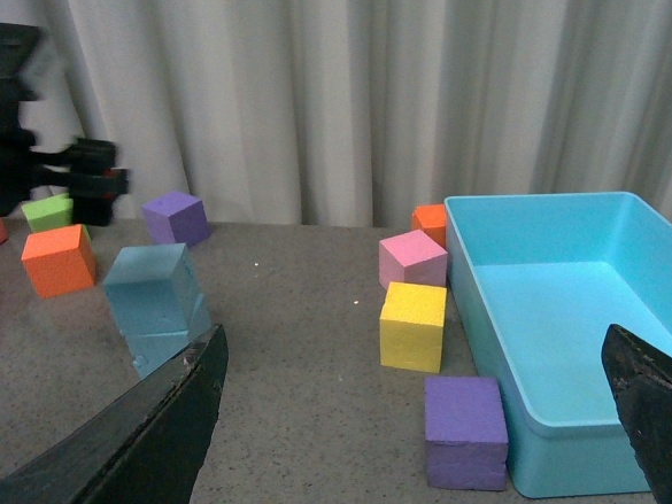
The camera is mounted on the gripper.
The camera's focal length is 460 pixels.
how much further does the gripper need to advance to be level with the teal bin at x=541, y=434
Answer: The forward offset of the teal bin at x=541, y=434 from the gripper's fingertips along the gripper's pointing direction is 11 cm.
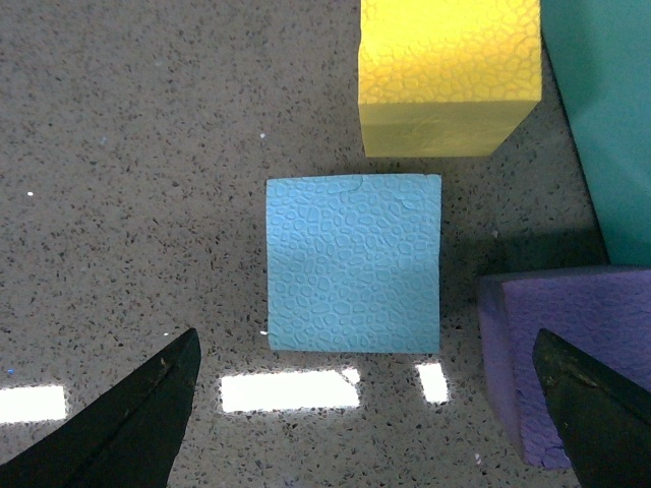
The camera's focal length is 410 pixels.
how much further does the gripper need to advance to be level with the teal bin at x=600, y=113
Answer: The forward offset of the teal bin at x=600, y=113 from the gripper's fingertips along the gripper's pointing direction is 9 cm.
